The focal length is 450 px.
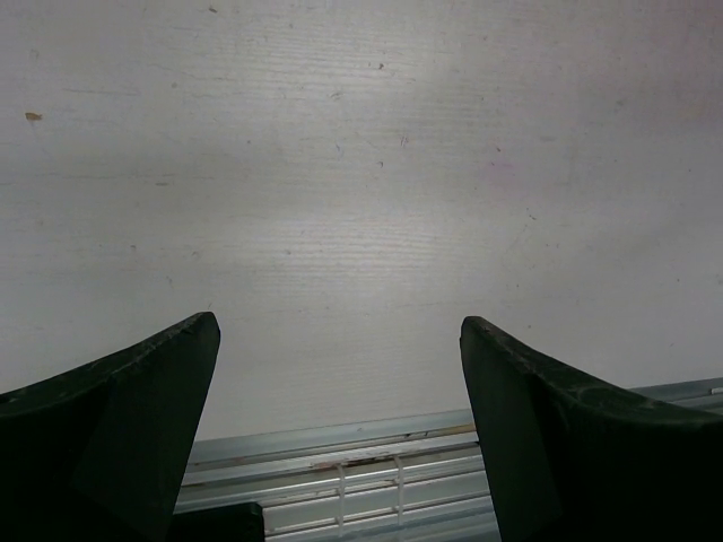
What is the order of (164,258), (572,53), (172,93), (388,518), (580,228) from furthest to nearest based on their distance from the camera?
(388,518), (580,228), (572,53), (164,258), (172,93)

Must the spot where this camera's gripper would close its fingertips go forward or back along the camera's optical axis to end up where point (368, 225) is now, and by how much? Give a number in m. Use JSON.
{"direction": "forward", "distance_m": 0.134}

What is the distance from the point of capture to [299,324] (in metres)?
0.293

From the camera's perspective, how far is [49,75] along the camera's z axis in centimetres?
21.8

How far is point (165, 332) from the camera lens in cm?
12.4

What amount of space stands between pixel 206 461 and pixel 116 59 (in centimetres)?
25.6

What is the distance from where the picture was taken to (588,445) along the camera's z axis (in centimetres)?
6.9

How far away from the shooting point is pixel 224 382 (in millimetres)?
293

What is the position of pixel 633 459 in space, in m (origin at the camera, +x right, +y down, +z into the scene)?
(0.037, 0.024, 0.057)

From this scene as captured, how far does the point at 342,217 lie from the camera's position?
27.8 centimetres

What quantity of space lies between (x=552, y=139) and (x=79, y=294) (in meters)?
0.313

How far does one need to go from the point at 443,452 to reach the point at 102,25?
0.366m

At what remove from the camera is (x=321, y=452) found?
1.090 ft

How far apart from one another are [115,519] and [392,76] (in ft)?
0.813

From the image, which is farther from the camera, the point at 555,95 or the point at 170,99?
the point at 555,95

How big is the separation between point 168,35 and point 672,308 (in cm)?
42.5

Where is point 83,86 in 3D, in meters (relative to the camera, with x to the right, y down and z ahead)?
(-0.137, -0.096, 0.222)

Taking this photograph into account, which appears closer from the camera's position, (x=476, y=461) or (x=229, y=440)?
(x=229, y=440)

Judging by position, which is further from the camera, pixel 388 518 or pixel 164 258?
pixel 388 518

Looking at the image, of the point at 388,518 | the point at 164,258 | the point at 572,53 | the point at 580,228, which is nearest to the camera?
the point at 164,258

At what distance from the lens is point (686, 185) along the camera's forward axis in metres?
0.338

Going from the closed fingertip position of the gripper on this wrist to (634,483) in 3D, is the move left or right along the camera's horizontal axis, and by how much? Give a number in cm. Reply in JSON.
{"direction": "right", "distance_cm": 4.3}

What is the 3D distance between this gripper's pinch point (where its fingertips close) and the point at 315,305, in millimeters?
144

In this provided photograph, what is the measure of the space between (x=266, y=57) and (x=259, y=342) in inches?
6.73

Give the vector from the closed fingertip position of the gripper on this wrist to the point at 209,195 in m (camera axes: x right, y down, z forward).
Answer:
(-0.077, -0.062, 0.105)

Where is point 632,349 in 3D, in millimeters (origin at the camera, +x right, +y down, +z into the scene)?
(241, 64, 379)

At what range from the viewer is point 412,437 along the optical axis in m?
0.351
